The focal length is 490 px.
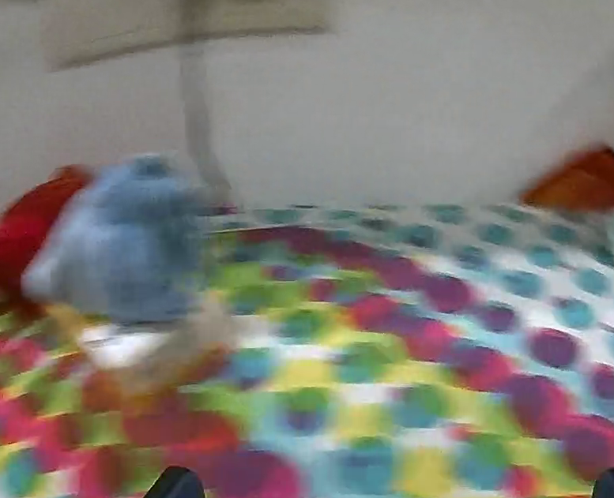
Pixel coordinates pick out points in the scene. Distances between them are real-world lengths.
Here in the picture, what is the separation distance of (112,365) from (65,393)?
52 millimetres

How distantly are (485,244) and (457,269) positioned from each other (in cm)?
3.5

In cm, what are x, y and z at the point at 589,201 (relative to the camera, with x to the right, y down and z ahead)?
(19.5, -4.0, 30.1)

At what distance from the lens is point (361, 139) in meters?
0.299

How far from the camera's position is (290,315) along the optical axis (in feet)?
0.751

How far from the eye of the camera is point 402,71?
0.275 meters

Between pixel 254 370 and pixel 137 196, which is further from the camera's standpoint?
pixel 254 370

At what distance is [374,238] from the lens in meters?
0.281

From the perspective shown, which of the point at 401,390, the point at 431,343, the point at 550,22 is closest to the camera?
the point at 401,390

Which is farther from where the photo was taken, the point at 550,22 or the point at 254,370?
the point at 550,22

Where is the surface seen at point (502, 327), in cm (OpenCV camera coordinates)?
(9.1, 3.6, 21.1)

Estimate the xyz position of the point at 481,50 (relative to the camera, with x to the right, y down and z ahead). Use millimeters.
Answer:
(99, -124, 266)

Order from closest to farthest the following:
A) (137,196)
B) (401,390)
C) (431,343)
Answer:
(137,196), (401,390), (431,343)

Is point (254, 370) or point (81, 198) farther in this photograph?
point (254, 370)

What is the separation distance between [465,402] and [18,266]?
0.227m

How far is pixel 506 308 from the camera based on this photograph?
0.222 m

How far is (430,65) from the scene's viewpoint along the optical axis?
0.894ft

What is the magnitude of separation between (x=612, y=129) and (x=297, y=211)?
22.4 centimetres

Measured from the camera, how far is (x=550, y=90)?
0.275 meters

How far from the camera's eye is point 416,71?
0.275 m

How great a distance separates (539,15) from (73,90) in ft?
0.944

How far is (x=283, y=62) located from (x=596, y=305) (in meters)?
0.221

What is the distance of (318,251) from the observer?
0.273 meters
